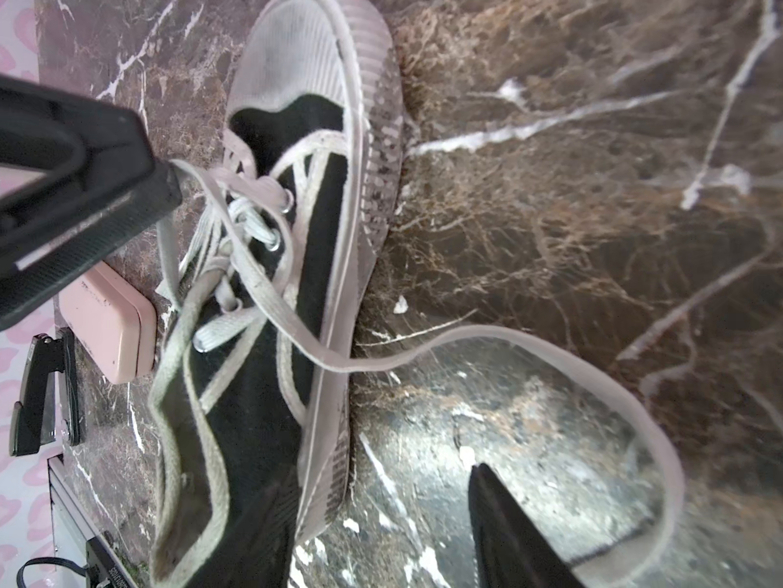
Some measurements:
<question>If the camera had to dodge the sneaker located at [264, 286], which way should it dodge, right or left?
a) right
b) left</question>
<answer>a</answer>
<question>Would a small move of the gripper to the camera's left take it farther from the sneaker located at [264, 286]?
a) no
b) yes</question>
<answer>a</answer>
